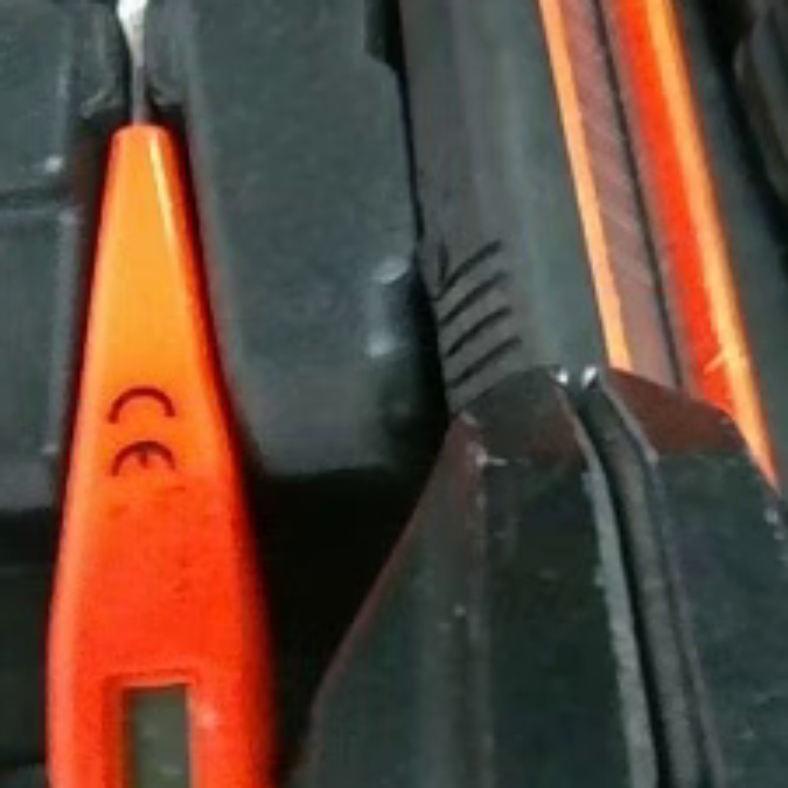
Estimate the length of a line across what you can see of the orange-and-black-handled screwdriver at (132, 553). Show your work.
Real size ≈ 1.5 cm
Endpoints: (61, 553), (253, 553)
Apparent size = 253 − 61 = 192 px
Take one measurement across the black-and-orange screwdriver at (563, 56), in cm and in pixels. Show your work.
Real size ≈ 2.6 cm
Endpoints: (406, 85), (682, 35)
Apparent size = √((682 − 406)² + (85 − 35)²) = 280 px
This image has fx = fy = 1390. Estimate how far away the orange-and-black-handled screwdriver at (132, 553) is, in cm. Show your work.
Distance = focal length × real size / apparent size = 1390 × 1.5 / 192 = 10.9 cm
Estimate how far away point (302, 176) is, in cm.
12.0
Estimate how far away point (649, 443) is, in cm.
8.5
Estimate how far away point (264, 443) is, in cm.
11.5
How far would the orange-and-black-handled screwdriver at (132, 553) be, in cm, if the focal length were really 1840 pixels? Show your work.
Distance = focal length × real size / apparent size = 1840 × 1.5 / 192 = 14.4 cm
